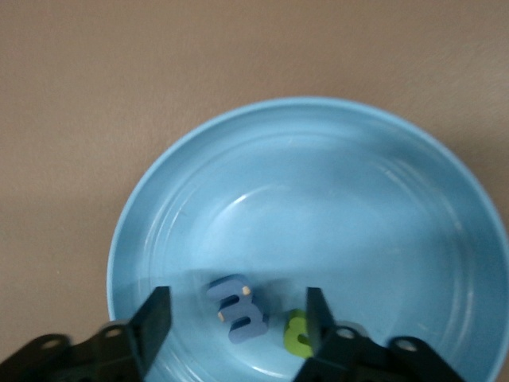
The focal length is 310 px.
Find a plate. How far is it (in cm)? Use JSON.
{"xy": [318, 200], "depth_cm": 16.7}
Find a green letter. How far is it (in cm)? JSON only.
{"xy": [296, 335], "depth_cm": 16.9}
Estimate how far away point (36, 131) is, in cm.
18.1
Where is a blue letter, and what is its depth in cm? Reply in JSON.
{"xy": [236, 307], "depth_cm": 17.1}
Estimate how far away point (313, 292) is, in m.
0.15
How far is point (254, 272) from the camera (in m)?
0.17
